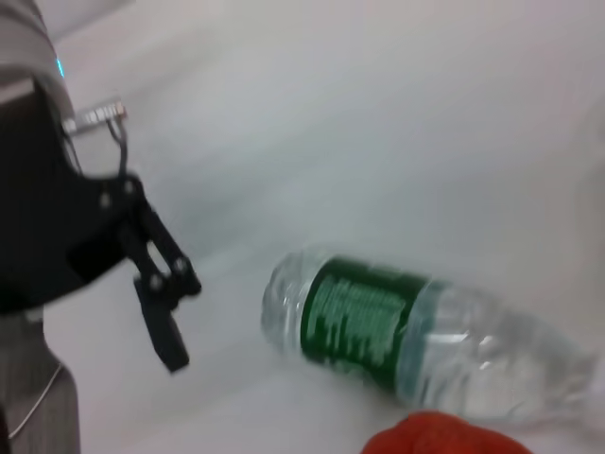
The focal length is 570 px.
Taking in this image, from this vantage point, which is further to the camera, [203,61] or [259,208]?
[203,61]

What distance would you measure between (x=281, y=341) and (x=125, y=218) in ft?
0.411

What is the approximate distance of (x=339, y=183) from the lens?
39.9cm

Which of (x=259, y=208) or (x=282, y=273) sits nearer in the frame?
(x=282, y=273)

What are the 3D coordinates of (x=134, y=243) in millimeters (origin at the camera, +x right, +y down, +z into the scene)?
(-61, 5, 202)

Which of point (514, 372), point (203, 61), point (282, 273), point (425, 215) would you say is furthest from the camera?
point (203, 61)

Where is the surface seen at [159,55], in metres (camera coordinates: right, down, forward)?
(-0.146, -0.169, 0.563)

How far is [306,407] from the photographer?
31.7 cm

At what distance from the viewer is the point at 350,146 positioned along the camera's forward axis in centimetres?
41.5

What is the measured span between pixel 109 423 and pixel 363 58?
32.5 cm

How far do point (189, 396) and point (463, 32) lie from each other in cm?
32.9

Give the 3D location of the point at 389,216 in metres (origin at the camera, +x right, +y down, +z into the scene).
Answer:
(0.052, -0.008, 0.370)

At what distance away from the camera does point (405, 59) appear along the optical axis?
0.447 m

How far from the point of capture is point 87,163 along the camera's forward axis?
50.4 cm

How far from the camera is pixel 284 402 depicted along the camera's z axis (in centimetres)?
32.2

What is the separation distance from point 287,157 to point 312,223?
6.8cm

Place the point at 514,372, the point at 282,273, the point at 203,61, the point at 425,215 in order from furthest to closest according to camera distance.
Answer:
1. the point at 203,61
2. the point at 425,215
3. the point at 282,273
4. the point at 514,372

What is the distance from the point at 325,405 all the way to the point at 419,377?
0.074m

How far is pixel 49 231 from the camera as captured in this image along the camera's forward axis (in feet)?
0.643

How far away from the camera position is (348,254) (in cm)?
36.3

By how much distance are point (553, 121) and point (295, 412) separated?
24.2 centimetres

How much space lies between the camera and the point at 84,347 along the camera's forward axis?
388mm
